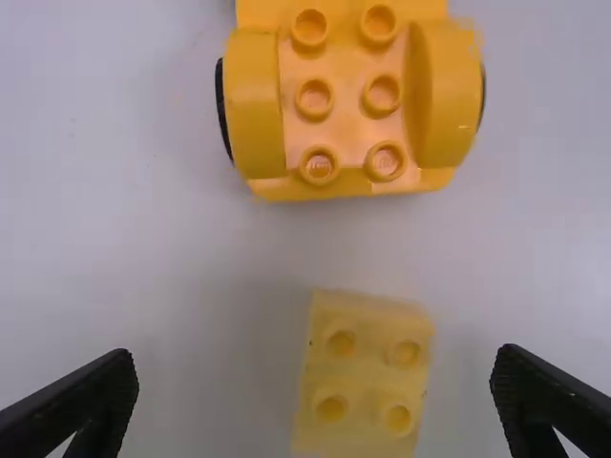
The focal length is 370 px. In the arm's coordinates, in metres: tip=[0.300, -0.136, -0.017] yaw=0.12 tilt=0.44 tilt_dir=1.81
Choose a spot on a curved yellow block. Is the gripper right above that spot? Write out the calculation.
Curved yellow block: at (253, 114)
Going straight down, the gripper lands at: (315, 367)
Offset right in the image ~ -0.012 m
Offset up in the image ~ 0.060 m
Image right, in the arm's axes = (cos(yaw), sin(yaw)) = (cos(0.12), sin(0.12)) = (0.993, 0.120)
Image up, in the arm's axes = (-sin(yaw), cos(yaw)) = (-0.120, 0.993)
Move = offset right * image right + offset up * image up = -0.012 * (0.993, 0.120) + 0.060 * (-0.120, 0.993) = (-0.019, 0.058) m
Target = tip + move = (0.300, -0.136) + (-0.019, 0.058) = (0.281, -0.078) m
Length of the move = sqrt((-0.019)**2 + 0.058**2) = 0.061 m
Lined up (within 0.02 m)? 0.061 >= 0.02, so no
